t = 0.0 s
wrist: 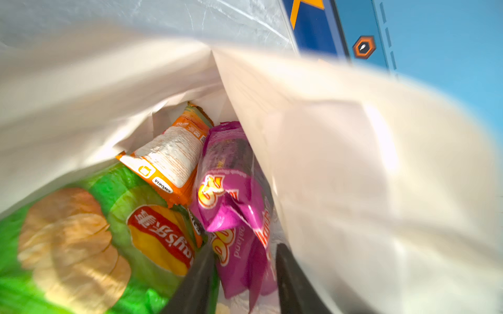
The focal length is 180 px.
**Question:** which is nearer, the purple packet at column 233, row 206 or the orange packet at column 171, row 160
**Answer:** The purple packet

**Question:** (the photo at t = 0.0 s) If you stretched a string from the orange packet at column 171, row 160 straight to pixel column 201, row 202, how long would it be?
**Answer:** 47 mm

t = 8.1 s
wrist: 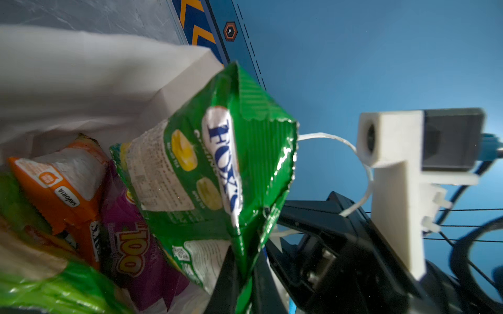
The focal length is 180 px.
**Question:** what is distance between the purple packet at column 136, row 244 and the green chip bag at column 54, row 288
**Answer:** 91 mm

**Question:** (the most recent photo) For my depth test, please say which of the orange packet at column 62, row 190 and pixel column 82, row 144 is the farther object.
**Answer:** Pixel column 82, row 144

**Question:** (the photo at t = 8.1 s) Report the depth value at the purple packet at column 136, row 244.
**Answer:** 198 mm

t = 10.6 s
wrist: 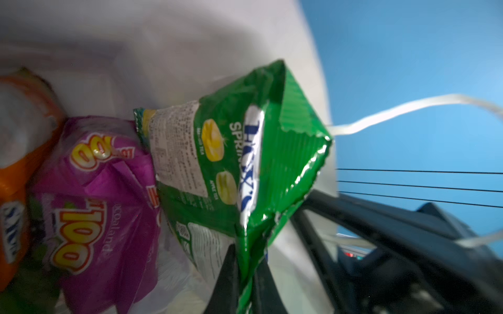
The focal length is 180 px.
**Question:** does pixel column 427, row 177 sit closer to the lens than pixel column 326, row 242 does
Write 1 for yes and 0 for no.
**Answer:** 0

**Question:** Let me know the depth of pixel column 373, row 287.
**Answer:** 88 mm

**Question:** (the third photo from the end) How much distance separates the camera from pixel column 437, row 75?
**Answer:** 330 mm

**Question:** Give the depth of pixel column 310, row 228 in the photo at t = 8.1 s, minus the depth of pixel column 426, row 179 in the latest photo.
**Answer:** -224 mm

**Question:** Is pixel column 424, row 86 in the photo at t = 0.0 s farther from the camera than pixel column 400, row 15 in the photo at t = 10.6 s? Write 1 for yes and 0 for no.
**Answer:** 1

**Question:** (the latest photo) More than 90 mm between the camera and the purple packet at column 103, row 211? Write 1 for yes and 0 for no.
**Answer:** 1

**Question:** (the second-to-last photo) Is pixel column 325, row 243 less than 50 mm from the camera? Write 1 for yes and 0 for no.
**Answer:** 0

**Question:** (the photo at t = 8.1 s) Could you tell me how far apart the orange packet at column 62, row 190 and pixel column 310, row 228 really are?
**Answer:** 227 mm

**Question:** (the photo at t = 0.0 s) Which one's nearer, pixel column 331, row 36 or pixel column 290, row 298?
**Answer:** Pixel column 290, row 298

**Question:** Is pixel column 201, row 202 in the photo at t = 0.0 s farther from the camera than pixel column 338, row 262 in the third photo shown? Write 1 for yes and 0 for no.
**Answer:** 1

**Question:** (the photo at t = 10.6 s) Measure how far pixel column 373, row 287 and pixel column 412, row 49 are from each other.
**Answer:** 323 mm

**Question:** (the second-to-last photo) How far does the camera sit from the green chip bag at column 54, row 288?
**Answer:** 109 mm

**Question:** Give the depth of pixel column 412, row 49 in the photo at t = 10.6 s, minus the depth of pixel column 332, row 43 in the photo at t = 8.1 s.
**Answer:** -121 mm

